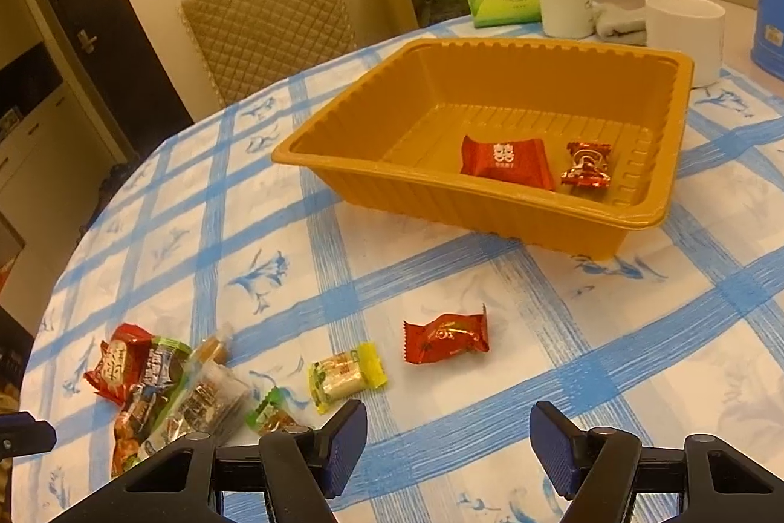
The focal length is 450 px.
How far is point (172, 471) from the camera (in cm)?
7.5
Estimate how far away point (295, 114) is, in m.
0.506
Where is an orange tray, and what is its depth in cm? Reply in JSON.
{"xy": [386, 143], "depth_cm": 38.8}
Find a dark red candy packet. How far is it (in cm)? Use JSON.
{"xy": [450, 335], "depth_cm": 23.6}
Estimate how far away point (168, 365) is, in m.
0.272
